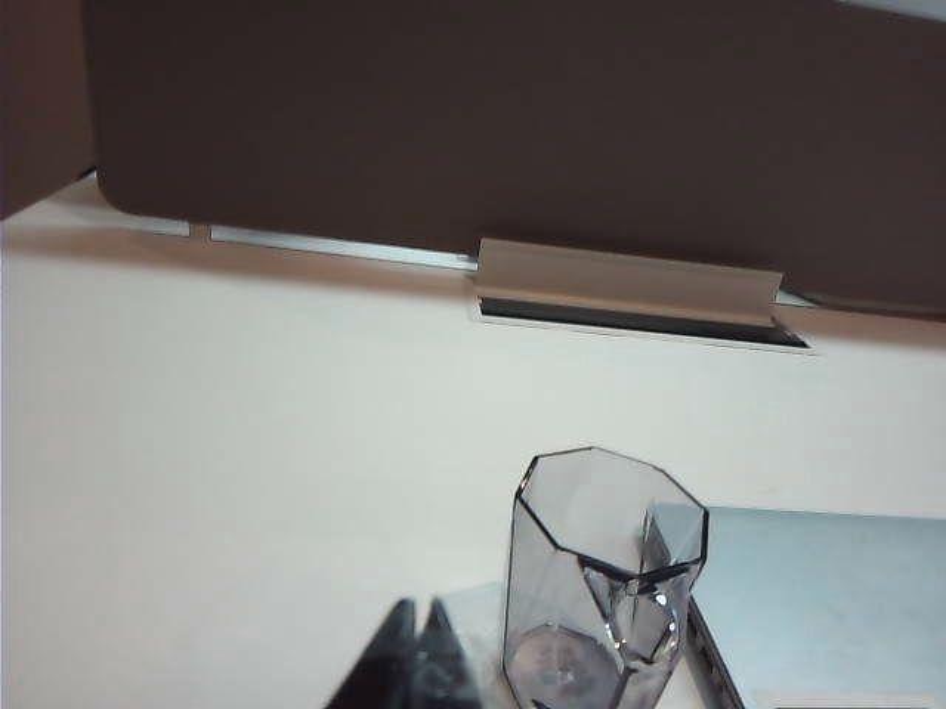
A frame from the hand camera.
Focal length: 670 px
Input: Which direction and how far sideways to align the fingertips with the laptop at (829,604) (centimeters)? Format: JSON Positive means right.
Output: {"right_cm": 19.2}
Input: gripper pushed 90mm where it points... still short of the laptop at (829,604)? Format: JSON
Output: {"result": true}
